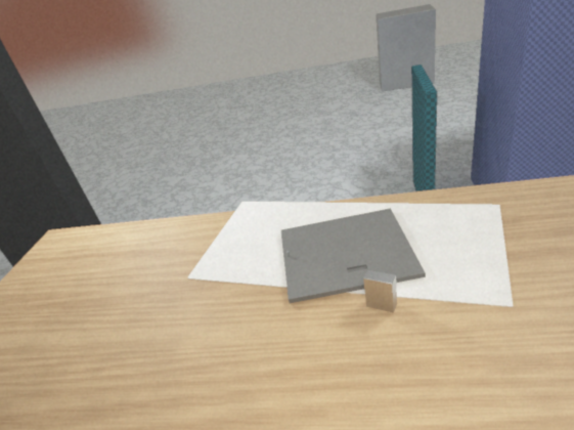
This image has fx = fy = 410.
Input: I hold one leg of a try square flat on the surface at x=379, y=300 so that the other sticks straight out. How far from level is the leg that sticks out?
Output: 0°.
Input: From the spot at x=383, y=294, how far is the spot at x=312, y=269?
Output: 14 centimetres.
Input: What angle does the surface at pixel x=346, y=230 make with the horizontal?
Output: 0°.
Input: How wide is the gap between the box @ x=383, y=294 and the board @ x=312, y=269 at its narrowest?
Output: 2 centimetres.
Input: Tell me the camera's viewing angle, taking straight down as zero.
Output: 58°.
